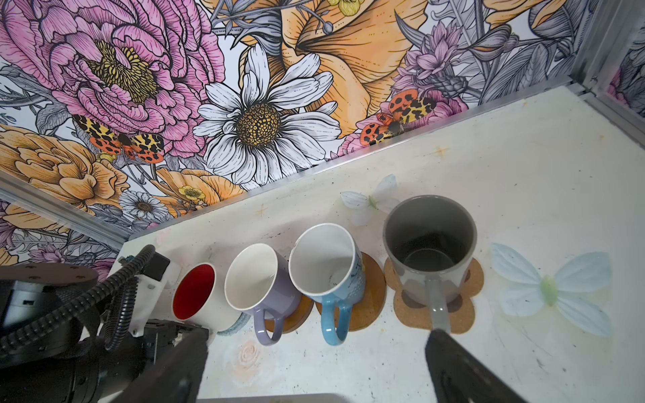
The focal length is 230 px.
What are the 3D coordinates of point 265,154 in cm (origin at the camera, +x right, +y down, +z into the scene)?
(-11.5, -12.6, 51.7)

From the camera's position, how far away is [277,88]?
40.5 centimetres

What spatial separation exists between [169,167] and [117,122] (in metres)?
0.12

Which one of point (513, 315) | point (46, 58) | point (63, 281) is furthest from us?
point (46, 58)

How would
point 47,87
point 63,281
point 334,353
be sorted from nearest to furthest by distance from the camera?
point 63,281 < point 334,353 < point 47,87

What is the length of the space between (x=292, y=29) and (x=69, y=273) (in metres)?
0.39

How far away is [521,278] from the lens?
0.869 feet

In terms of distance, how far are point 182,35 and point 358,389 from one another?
52.6cm

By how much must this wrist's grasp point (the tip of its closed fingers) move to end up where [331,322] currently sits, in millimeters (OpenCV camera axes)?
(17, 54, 137)

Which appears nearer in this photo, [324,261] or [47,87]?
[324,261]

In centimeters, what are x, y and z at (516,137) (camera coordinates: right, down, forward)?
(31.7, -11.2, 35.6)

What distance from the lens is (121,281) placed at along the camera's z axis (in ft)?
0.76

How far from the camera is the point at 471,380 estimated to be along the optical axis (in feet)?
0.22

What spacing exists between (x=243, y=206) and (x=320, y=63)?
1.115 feet

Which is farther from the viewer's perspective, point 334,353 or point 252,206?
point 252,206

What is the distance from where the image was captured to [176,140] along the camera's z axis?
0.48 m

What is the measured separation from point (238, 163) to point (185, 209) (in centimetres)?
26.2

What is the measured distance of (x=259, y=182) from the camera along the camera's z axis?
58.9 cm

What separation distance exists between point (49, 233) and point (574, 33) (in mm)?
1197

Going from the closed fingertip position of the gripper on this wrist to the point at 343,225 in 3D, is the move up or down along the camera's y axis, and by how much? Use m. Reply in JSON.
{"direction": "up", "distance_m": 0.030}

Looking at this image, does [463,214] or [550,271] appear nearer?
[463,214]

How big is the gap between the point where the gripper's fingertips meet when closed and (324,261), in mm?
227

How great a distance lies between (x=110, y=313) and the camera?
0.23 meters

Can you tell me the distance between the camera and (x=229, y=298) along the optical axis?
0.31m

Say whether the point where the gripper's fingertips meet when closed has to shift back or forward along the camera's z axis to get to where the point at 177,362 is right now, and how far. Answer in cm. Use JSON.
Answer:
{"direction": "back", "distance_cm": 2.0}

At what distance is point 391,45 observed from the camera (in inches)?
14.14

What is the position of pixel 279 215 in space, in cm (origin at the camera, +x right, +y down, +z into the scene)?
(-7.8, 0.5, 48.7)
